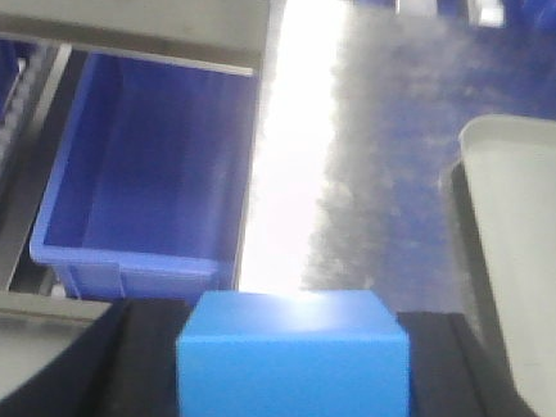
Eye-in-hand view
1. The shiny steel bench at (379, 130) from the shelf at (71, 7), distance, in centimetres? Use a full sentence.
The real-world distance between the shiny steel bench at (379, 130) and the shelf at (71, 7) is approximately 31.5 centimetres.
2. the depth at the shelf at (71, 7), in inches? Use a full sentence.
The distance between the lens and the shelf at (71, 7) is 22.5 inches.
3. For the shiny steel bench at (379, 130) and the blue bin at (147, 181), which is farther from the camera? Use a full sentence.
Given the shiny steel bench at (379, 130) and the blue bin at (147, 181), the farther one from the lens is the blue bin.
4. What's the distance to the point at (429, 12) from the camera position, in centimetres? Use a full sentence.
The point at (429, 12) is at a depth of 54.9 centimetres.
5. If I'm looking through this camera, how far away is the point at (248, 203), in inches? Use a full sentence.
Seen from the camera, the point at (248, 203) lies at a depth of 15.1 inches.
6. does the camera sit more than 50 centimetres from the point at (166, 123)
yes
